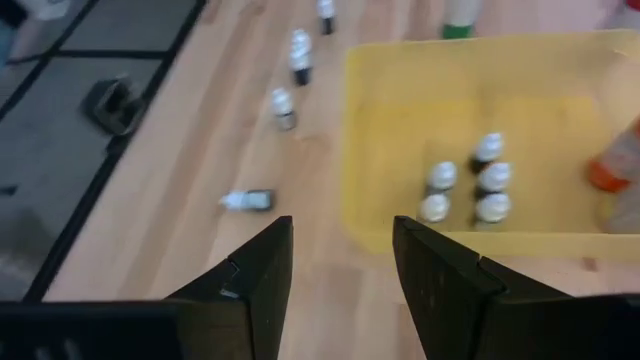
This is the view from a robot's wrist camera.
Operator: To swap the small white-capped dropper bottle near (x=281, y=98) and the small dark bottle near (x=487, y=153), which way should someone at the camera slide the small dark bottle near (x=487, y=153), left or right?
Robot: left
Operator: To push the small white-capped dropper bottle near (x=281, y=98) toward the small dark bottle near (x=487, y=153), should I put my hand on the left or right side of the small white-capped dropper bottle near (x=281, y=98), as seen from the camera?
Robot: left
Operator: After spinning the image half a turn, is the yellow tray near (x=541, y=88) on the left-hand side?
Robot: yes
